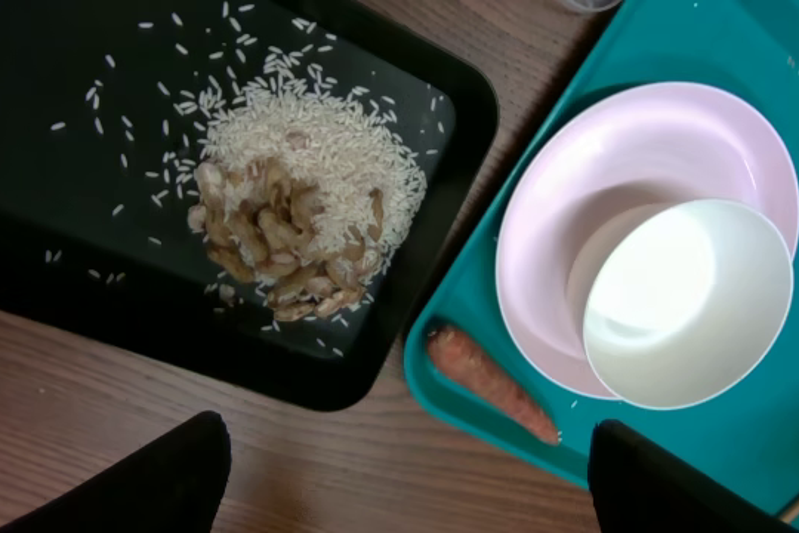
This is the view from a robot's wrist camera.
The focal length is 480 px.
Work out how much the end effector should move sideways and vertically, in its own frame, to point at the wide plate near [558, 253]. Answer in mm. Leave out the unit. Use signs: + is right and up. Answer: [86, -43]
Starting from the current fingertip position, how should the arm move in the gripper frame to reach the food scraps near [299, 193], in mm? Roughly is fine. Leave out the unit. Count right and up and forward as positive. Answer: [-54, 2, 156]
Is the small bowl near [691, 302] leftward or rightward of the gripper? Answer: right
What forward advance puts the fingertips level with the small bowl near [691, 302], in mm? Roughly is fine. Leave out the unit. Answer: 186
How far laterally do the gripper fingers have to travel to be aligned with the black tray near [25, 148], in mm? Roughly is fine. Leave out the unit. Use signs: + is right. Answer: -185
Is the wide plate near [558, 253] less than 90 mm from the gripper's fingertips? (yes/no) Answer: no
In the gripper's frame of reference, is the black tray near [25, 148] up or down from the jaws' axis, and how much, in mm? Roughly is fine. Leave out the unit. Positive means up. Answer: 23
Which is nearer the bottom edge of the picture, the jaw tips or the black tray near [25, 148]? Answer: the jaw tips
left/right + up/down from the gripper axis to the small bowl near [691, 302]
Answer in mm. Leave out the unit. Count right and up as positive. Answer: [174, -77]
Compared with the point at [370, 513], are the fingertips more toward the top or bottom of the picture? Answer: top
